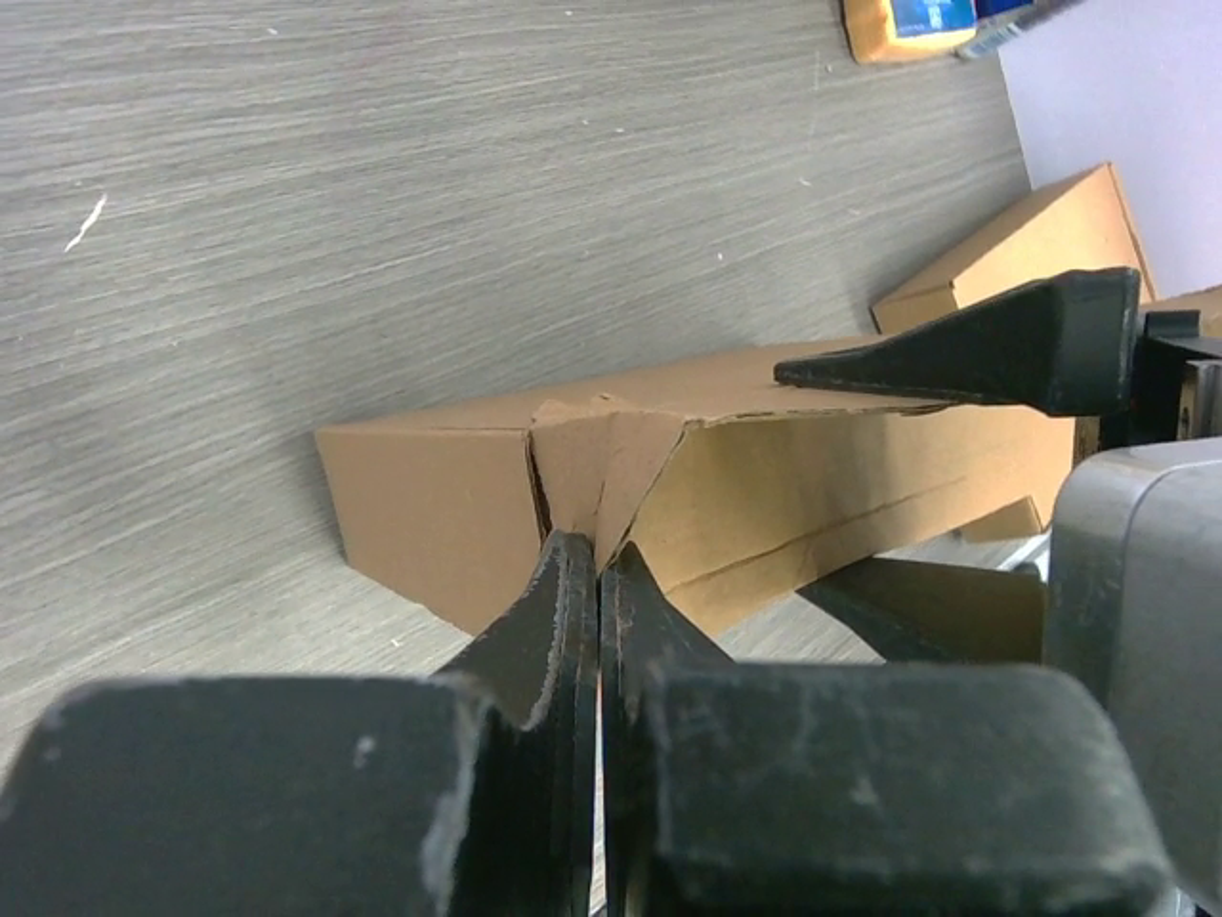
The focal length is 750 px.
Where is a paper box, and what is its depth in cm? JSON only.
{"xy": [749, 486], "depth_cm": 19.2}
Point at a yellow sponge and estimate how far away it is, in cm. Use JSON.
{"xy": [888, 29], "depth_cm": 48.8}
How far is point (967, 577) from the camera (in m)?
0.21
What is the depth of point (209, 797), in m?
0.03
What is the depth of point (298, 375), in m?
0.31
